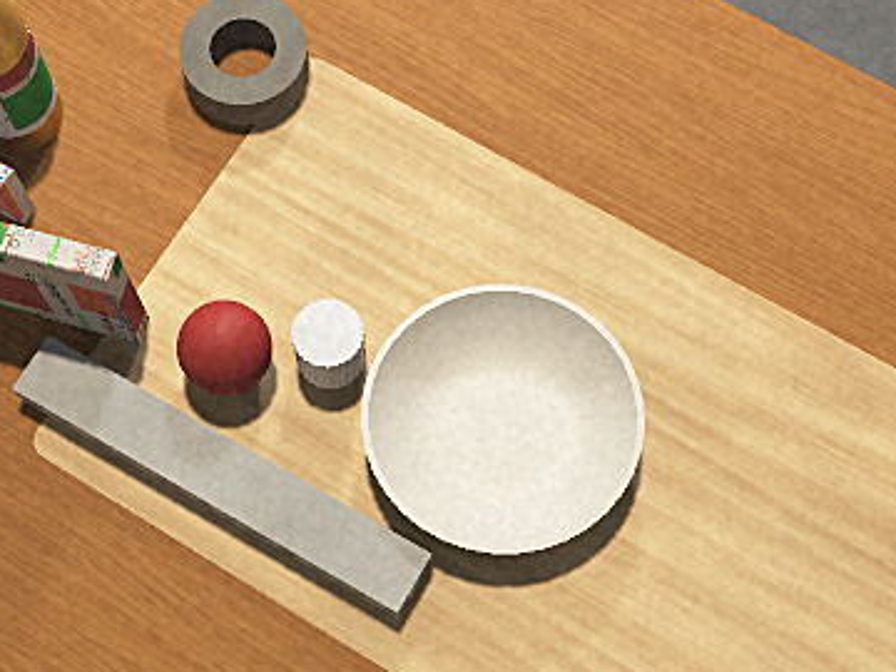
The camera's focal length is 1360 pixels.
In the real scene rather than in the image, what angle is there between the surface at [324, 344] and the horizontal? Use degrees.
0

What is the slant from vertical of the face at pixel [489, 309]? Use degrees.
42

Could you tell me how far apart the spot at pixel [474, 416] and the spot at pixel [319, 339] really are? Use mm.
78

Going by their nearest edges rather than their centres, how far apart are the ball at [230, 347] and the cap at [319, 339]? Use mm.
9

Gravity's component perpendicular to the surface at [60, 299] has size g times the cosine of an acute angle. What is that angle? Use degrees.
90

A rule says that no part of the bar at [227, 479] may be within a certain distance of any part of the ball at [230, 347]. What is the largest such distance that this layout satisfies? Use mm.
12

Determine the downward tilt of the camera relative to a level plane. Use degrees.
69

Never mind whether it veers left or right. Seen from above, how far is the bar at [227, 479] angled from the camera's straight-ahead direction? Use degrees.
64

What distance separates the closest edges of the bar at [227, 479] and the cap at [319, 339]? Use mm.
44

